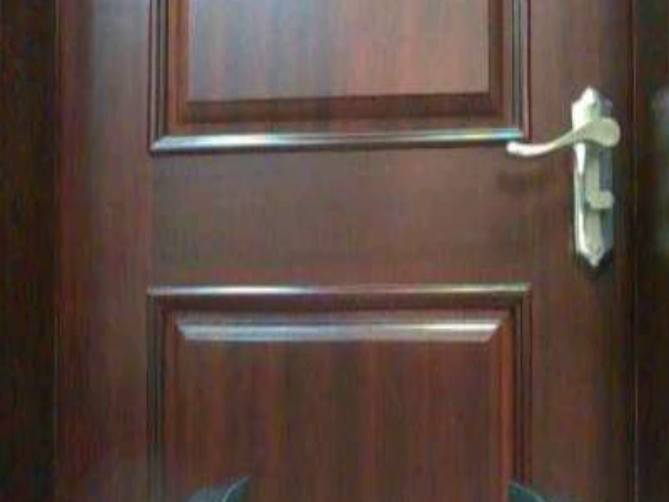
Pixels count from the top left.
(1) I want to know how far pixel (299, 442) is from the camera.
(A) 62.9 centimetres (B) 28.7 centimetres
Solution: A
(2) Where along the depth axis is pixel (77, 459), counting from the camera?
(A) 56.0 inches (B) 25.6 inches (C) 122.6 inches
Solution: B
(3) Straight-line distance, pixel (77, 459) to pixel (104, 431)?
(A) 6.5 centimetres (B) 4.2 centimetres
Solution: B
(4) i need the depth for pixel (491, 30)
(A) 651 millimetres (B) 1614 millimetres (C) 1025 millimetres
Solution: A
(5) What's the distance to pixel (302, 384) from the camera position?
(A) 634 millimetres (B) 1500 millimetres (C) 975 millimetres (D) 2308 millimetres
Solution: A
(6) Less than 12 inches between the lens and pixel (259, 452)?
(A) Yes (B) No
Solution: B
